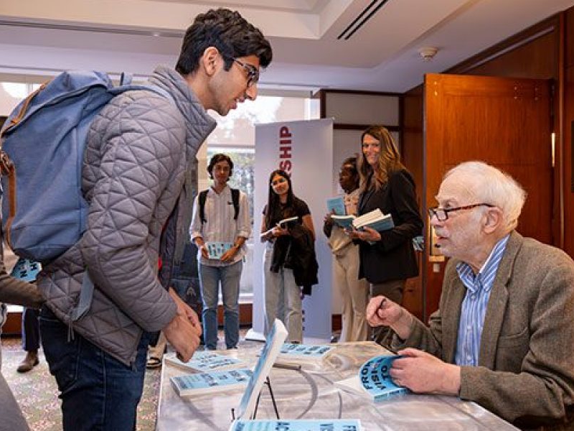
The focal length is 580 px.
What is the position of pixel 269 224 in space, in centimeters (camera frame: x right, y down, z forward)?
(-15, 7, 485)

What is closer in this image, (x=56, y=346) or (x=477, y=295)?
(x=56, y=346)

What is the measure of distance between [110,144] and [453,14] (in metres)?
3.57

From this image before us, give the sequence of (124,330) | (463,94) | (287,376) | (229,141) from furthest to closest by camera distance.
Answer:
(229,141) > (463,94) > (287,376) > (124,330)

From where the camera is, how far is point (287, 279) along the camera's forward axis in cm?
481

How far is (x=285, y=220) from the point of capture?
4.61m

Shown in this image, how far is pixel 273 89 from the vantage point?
6.43 meters

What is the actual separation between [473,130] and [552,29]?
90 cm

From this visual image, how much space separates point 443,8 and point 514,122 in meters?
1.10

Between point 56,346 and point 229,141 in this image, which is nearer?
point 56,346

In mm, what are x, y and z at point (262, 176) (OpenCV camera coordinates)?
(-226, -368, 5482)

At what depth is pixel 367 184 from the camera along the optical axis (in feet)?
12.6

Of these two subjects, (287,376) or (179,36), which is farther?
(179,36)

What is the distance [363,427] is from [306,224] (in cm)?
372

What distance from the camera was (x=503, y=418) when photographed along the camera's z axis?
4.21 feet

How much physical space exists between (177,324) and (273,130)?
436cm

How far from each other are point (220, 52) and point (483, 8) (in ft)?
10.3

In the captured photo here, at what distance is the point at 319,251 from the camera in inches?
208

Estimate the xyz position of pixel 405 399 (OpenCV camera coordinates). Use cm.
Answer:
(25, 40, 125)

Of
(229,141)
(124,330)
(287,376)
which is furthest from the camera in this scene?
(229,141)

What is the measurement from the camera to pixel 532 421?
4.32 feet

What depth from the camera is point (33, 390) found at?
3775 millimetres

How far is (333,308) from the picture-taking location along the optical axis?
20.5 ft
